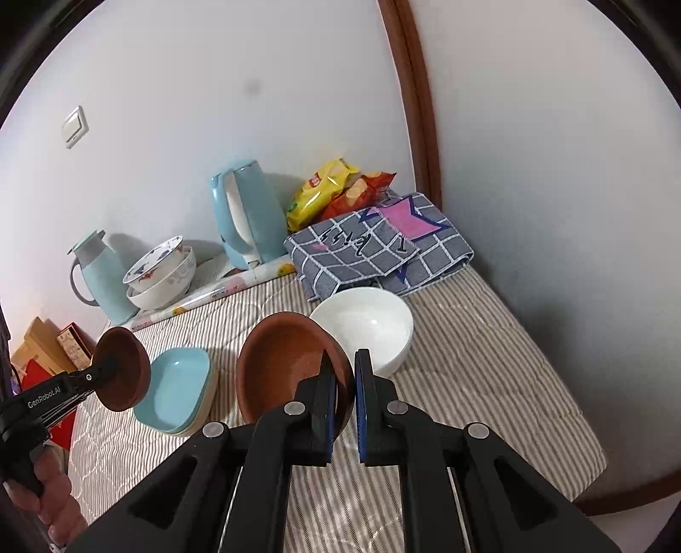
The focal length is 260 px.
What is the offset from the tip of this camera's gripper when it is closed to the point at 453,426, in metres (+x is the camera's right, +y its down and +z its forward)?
(0.112, 0.106, 0.103)

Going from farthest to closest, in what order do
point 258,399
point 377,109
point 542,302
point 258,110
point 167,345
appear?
point 377,109 > point 258,110 > point 167,345 > point 542,302 > point 258,399

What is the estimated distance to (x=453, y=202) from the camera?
582 mm

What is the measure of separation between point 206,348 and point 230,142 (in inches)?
17.11

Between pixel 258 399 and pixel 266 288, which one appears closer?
pixel 258 399

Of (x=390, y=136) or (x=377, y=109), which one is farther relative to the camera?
(x=390, y=136)

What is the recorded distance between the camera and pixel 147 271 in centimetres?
41.0

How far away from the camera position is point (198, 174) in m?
0.493

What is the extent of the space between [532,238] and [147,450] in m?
0.711

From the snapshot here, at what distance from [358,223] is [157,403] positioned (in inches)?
17.36

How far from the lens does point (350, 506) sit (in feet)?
0.629

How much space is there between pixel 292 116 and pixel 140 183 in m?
0.399

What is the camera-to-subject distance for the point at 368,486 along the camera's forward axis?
0.671 ft

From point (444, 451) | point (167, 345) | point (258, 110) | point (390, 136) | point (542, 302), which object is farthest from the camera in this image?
point (390, 136)

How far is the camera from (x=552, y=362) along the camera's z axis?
37.6 centimetres

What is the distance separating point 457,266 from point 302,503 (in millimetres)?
382

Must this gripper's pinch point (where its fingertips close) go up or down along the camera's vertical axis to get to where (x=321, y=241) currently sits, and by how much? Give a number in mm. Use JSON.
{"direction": "up", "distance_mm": 116}

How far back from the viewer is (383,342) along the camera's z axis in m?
0.309

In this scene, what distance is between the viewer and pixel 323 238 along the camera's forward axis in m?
0.434

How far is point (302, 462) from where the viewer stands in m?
0.064

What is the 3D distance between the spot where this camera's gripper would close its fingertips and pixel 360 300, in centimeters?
20.2

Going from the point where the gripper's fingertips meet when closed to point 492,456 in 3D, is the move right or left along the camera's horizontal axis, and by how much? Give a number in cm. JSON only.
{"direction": "right", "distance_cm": 3.9}

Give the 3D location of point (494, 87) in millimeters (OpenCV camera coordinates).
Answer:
(242, -328, 278)

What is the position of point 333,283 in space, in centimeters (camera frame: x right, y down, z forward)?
(-1.5, -0.9, 34.1)

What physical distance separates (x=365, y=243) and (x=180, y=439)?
0.416 metres

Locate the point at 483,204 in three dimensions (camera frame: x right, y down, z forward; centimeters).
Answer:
(28.6, -17.6, 46.9)
